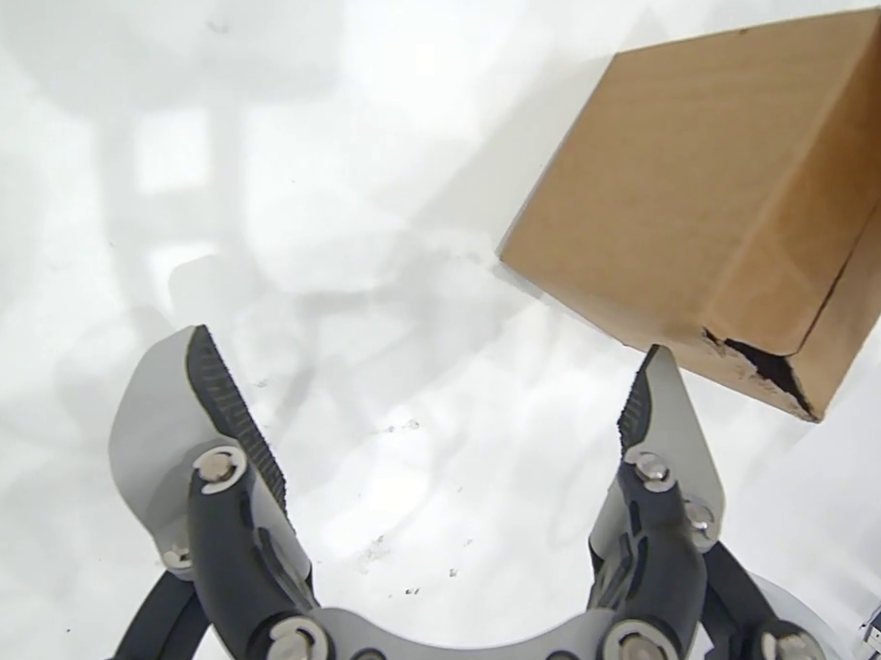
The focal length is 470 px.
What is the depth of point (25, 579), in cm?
13.1
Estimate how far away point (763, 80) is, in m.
0.11
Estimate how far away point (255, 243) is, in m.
0.13
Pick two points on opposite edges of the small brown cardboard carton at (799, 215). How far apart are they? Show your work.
True size ≈ 10.0 cm
Edges: (779, 22), (821, 416)
Apparent size = √((821 - 779)² + (416 - 22)²) = 396 px
